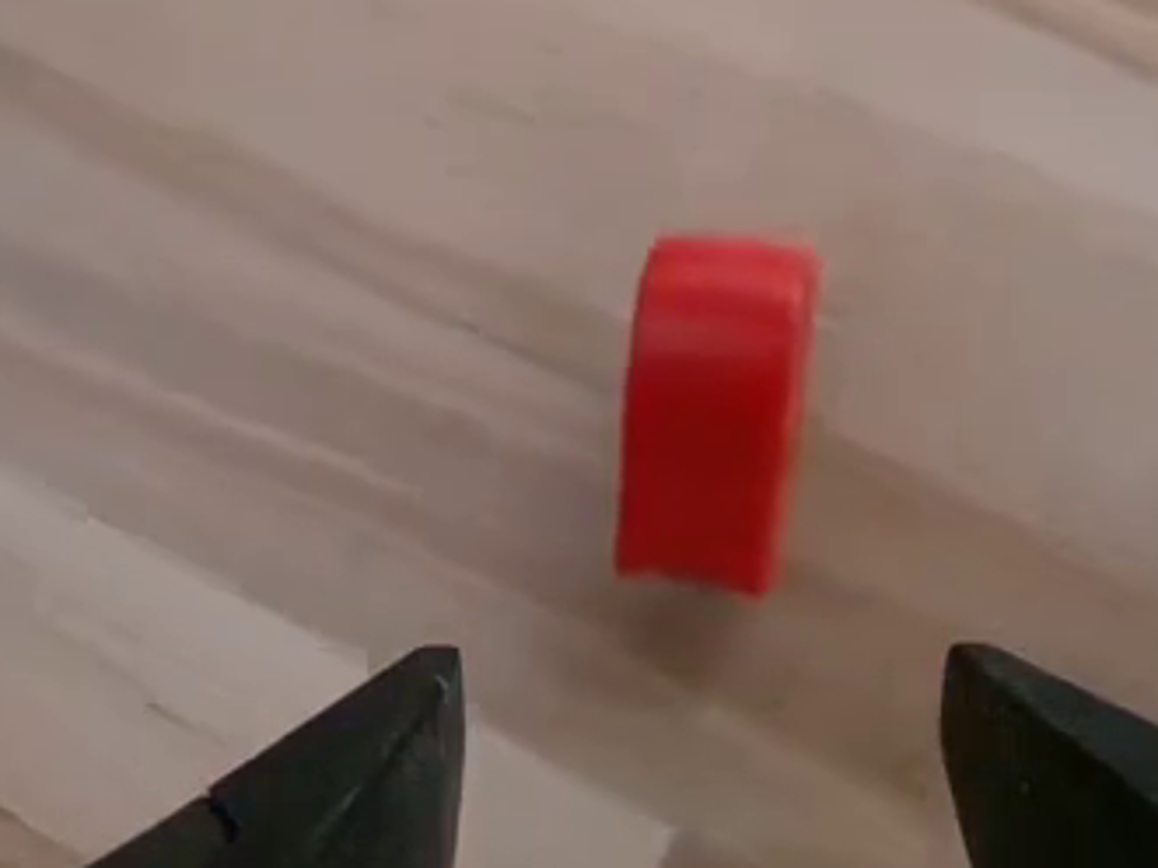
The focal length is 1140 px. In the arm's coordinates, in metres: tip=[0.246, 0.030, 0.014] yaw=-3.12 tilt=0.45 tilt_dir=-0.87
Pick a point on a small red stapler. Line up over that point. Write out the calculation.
Small red stapler: pixel (715, 407)
Where the gripper would land: (772, 641)
Gap right in the picture: about -0.002 m
Gap up in the picture: about 0.027 m
Picture right, in the arm's axes = (cos(yaw), sin(yaw)) = (cos(-3.12), sin(-3.12)) = (-1.000, -0.022)
Picture up, in the arm's axes = (-sin(yaw), cos(yaw)) = (0.022, -1.000)
Move = gap right * picture right + gap up * picture up = -0.002 * (-1.000, -0.022) + 0.027 * (0.022, -1.000) = (0.003, -0.027) m
Target = tip + move = (0.246, 0.030) + (0.003, -0.027) = (0.249, 0.003) m
Length of the move = sqrt(0.003^2 + (-0.027)^2) = 0.027 m
Lined up already (within 0.02 m)? 0.027 >= 0.02, so no
